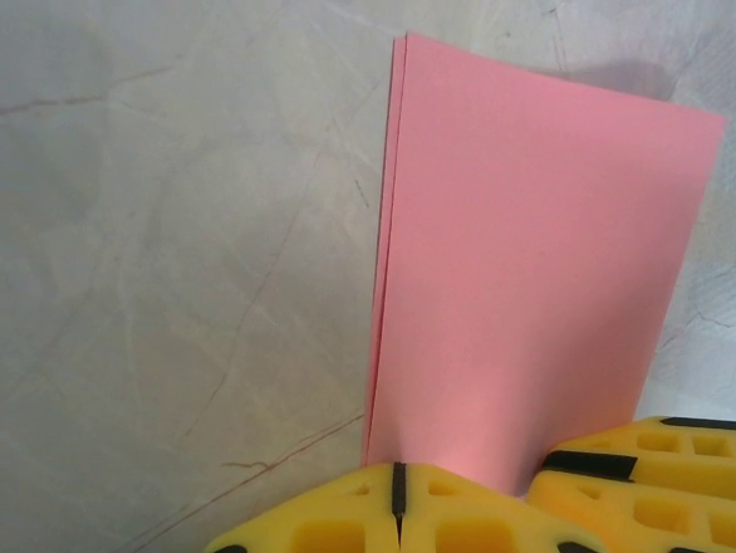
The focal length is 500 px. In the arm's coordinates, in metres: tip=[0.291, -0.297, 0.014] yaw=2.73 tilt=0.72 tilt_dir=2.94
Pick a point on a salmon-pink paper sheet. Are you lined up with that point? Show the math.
Salmon-pink paper sheet: at (543, 195)
Where the gripper would land if lowered vertically: (393, 485)
Offset right in the picture ≈ 0.037 m
Offset up in the picture ≈ 0.052 m
Picture right, in the arm's axes = (cos(yaw), sin(yaw)) = (cos(2.73), sin(2.73)) = (-0.916, 0.400)
Picture up, in the arm's axes = (-sin(yaw), cos(yaw)) = (-0.400, -0.916)
Move = offset right × picture right + offset up × picture up = 0.037 × (-0.916, 0.400) + 0.052 × (-0.400, -0.916) = (-0.055, -0.033) m
New position = tip + move = (0.291, -0.297) + (-0.055, -0.033) = (0.236, -0.330) m
Distance to move = √((-0.055)² + (-0.033)²) = 0.064 m
Lined up (within 0.02 m)? 0.064 ≥ 0.02, so no
